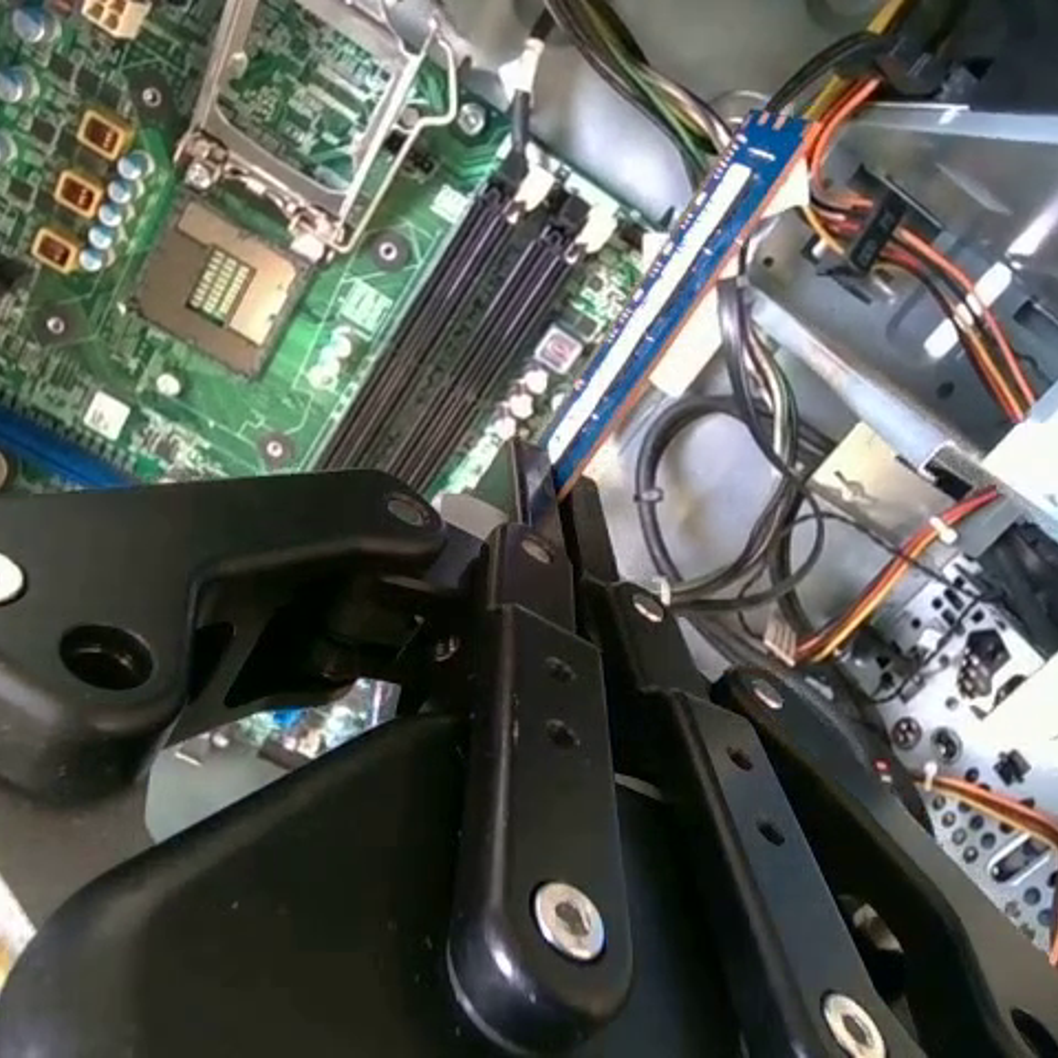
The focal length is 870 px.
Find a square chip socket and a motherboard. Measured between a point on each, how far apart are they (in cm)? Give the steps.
Square chip socket: at (221, 287), depth: about 26.3 cm
Motherboard: at (122, 241), depth: about 25.7 cm
Offset in the image plane: about 3.0 cm
Depth offset = 26.3 - 25.7 = 0.6 cm
Total distance = sqrt(offset in the image plane^2 + depth offset^2) = sqrt(3.0^2 + 0.6^2) = 3.1 cm
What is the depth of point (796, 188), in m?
0.22
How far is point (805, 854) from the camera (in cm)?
8.2
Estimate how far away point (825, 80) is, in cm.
21.5
